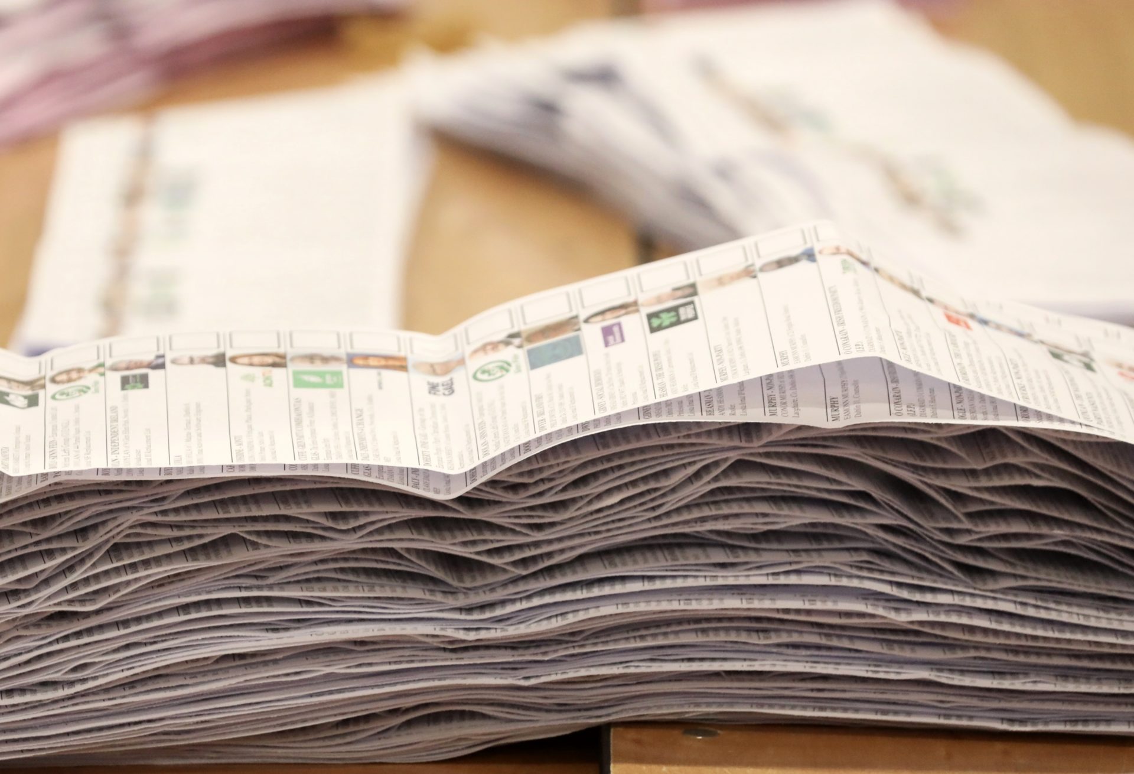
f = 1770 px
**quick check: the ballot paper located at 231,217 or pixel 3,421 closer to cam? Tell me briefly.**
pixel 3,421

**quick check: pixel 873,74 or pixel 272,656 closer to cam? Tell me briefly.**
pixel 272,656

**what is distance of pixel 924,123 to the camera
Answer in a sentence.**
It's roughly 99 cm from the lens.

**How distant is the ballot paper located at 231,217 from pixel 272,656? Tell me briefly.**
roughly 33 cm

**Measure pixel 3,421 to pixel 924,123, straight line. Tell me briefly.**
Around 55 cm.

